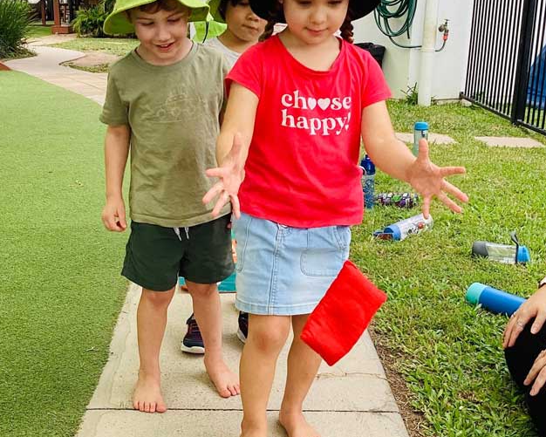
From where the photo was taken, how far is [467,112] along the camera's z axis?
26.4ft

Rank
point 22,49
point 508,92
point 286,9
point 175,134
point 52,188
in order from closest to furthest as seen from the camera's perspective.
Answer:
point 286,9 → point 175,134 → point 52,188 → point 508,92 → point 22,49

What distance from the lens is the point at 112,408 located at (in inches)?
91.7

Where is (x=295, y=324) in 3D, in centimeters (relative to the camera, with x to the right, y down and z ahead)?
(7, 32, 214)

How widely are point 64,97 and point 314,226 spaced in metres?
7.59

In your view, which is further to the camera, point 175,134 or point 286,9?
point 175,134

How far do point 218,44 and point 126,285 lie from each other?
48.2 inches

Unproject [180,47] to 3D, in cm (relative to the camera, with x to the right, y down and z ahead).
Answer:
(-29, -54, 220)

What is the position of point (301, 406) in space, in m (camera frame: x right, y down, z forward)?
(0.09, 0.60, 2.24)

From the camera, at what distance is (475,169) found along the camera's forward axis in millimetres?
5321

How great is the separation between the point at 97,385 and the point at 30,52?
12.9 m

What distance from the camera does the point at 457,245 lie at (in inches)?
150

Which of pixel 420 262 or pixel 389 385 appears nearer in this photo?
pixel 389 385

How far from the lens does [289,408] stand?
2213 mm

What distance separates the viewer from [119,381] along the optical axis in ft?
8.19

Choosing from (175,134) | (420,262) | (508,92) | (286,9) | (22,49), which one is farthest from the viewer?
(22,49)

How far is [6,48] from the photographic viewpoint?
44.4ft

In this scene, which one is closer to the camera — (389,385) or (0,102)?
(389,385)

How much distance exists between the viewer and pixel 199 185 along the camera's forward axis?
2261 mm

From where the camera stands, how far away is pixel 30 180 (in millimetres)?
5041

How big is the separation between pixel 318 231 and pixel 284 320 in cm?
27

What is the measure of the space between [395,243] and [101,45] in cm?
1354

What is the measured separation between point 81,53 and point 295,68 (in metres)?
13.4
